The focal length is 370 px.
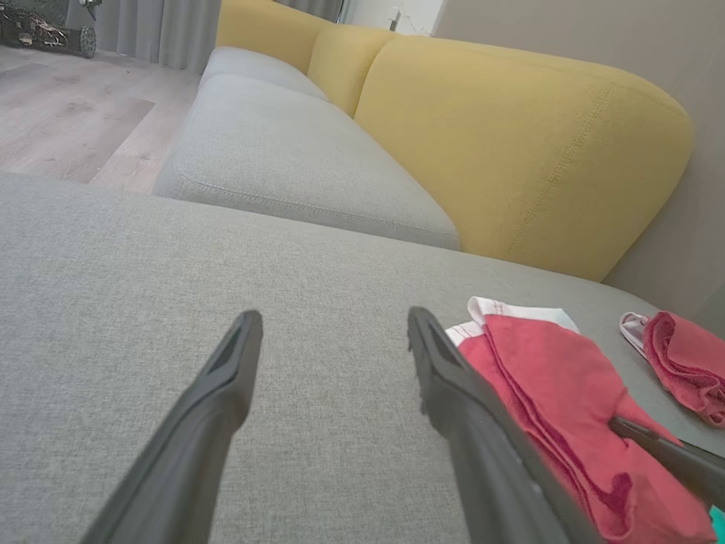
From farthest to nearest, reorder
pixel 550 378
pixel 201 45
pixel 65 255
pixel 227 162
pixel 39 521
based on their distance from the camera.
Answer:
pixel 201 45
pixel 227 162
pixel 65 255
pixel 550 378
pixel 39 521

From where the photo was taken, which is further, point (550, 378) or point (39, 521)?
point (550, 378)

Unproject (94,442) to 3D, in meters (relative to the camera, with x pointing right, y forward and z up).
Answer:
(-0.125, 0.157, -0.080)

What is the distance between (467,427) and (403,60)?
1363 mm

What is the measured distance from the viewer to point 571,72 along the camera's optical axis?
2.213 feet

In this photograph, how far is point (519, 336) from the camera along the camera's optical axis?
0.239 meters

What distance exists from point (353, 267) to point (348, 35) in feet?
6.171

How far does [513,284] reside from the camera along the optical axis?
18.60 inches

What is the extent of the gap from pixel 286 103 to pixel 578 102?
79.3 centimetres

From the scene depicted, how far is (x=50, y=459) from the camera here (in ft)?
0.475

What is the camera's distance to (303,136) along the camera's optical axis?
835mm

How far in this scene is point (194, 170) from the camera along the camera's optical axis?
56.2cm

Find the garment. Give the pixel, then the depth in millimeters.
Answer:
(552, 393), 222 millimeters

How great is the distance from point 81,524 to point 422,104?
44.15 inches

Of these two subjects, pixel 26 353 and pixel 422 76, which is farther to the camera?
pixel 422 76

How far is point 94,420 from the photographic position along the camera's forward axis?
164 millimetres

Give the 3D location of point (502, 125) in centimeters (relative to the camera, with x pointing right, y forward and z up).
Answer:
(27.4, 75.9, 28.9)

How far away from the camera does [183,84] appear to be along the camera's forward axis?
2.644 metres
